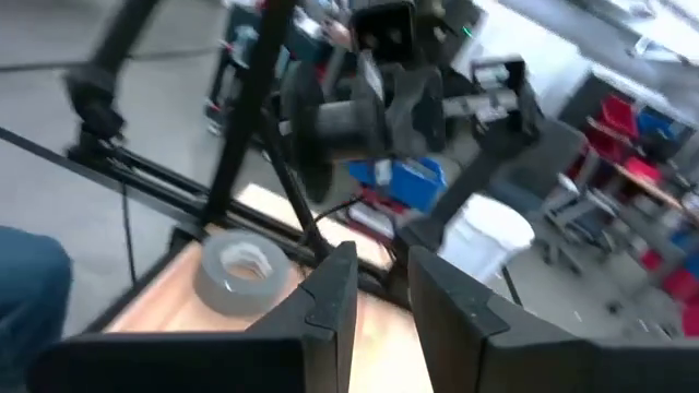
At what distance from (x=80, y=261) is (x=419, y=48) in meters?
1.544

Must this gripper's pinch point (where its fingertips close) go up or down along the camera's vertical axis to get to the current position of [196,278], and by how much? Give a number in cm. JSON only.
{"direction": "down", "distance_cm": 9.7}

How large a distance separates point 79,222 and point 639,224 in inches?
160.49

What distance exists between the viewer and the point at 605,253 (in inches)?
152.82

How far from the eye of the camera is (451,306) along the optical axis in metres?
0.072

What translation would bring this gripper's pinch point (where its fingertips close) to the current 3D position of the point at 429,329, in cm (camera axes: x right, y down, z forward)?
(0.9, 1.3, -2.4)

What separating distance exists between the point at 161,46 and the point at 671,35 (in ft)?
18.410

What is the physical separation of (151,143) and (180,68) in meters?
1.497

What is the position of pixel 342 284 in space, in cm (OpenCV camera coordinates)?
(-0.2, 1.9, 7.6)

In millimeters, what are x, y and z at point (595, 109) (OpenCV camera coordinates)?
(2690, -976, 3844)

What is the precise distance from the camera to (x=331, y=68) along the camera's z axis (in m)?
2.299

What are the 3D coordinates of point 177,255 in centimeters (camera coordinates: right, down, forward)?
(-27.1, 9.0, 54.8)

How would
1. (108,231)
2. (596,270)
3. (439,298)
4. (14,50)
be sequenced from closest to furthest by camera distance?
(439,298) → (108,231) → (14,50) → (596,270)

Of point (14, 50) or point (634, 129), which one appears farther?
point (634, 129)

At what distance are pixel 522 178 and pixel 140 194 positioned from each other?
2.894 meters

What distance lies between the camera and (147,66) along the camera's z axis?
3.009 metres

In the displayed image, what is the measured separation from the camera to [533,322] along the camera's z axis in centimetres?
6.2

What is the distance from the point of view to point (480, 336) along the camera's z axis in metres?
0.061

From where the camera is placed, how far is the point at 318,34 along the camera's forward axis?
228.4 centimetres

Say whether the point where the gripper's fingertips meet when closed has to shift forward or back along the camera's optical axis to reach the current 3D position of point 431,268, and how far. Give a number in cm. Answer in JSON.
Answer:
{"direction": "back", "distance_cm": 2.2}

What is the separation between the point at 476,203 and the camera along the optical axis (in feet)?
6.166

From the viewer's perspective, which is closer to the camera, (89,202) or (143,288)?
(143,288)

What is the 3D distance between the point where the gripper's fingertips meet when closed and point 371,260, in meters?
0.649

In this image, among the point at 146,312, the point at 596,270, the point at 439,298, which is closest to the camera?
the point at 439,298

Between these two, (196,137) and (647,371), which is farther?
(196,137)

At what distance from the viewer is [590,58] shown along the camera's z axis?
4306mm

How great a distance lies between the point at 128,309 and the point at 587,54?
5.357 metres
